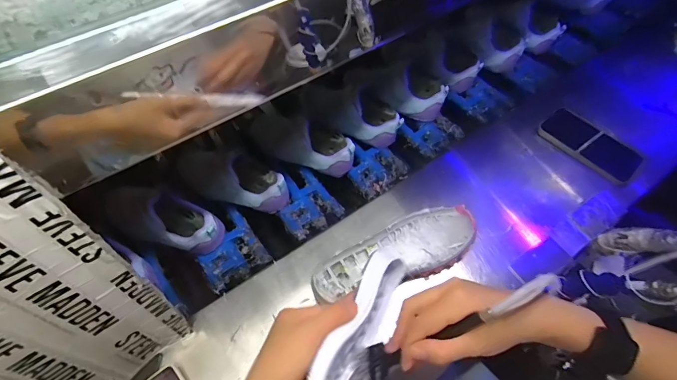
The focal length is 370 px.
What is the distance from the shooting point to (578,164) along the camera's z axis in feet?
2.032

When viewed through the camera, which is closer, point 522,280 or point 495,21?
point 522,280

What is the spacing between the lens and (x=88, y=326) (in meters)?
0.358

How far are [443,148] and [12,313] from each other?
0.626 m

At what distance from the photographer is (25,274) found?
0.284 metres

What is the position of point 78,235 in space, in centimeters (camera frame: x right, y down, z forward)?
(-20.4, 3.6, 29.1)

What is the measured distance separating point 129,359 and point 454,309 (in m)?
0.375

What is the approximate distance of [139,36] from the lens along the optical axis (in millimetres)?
249

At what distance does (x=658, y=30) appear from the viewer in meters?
0.796

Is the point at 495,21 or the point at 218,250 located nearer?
the point at 218,250

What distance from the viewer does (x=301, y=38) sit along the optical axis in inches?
26.88

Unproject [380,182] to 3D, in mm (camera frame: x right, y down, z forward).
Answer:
(74, -13, 645)

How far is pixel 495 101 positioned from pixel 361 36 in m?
0.307

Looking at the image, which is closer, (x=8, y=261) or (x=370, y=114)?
(x=8, y=261)

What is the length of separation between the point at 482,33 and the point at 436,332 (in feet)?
2.108

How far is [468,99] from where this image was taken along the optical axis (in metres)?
0.755

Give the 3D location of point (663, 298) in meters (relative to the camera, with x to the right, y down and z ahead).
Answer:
(0.289, 0.097, 0.329)

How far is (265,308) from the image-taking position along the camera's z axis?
1.627 feet

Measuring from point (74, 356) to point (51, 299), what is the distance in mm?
100

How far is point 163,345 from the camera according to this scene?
1.520ft

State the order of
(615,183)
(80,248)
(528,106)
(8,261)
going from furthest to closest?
1. (528,106)
2. (615,183)
3. (80,248)
4. (8,261)

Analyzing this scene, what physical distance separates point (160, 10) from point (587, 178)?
2.138 feet

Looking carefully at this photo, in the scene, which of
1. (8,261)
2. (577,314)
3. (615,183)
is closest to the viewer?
(8,261)
